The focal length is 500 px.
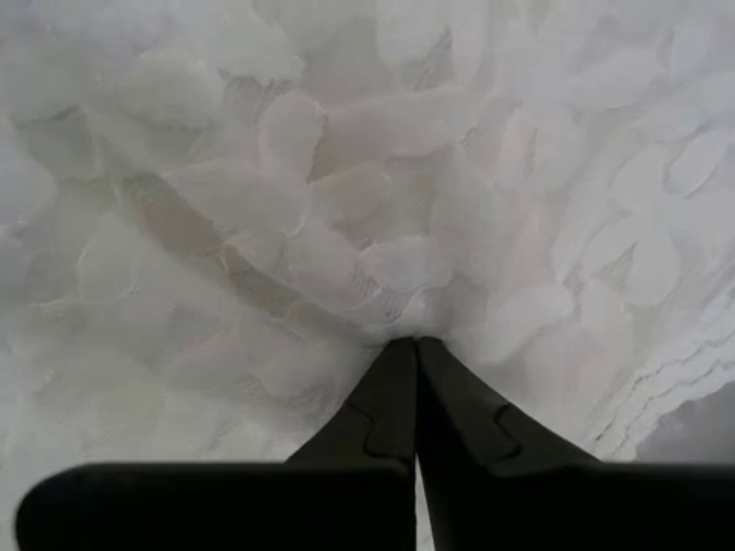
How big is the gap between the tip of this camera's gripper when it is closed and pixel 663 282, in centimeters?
6.3

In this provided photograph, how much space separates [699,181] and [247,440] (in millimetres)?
111

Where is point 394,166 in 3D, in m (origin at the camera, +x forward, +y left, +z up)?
(0.085, -0.005, 0.019)

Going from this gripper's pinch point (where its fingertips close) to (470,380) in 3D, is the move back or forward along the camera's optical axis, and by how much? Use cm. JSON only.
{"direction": "back", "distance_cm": 2.7}

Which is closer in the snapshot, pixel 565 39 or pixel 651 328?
pixel 565 39

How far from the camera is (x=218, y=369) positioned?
0.09m

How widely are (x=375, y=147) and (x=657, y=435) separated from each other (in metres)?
0.12

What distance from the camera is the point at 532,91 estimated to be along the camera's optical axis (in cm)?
8.7

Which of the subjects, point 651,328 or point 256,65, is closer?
point 256,65

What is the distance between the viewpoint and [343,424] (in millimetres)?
66

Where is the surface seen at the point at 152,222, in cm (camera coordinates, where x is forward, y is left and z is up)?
(7.9, 3.4, 0.8)

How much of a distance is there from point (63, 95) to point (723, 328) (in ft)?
0.50

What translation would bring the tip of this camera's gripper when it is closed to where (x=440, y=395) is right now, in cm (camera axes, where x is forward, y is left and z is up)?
(-3.2, -0.2, 0.0)

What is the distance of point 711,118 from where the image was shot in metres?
0.10

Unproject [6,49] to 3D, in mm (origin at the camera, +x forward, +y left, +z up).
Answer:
(64, 47, 30)

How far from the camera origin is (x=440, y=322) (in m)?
0.10

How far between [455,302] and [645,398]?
0.07 m

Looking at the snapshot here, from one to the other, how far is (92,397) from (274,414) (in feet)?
0.11

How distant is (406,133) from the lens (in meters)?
0.08

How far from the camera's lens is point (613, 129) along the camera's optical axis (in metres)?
0.10

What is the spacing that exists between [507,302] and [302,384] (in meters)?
0.05

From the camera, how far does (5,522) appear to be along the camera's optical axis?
0.296 ft

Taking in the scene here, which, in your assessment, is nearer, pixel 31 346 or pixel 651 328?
pixel 31 346

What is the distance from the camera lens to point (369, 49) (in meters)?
0.07

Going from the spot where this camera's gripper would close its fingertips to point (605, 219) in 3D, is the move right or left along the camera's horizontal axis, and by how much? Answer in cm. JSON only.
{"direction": "right", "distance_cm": 4.1}
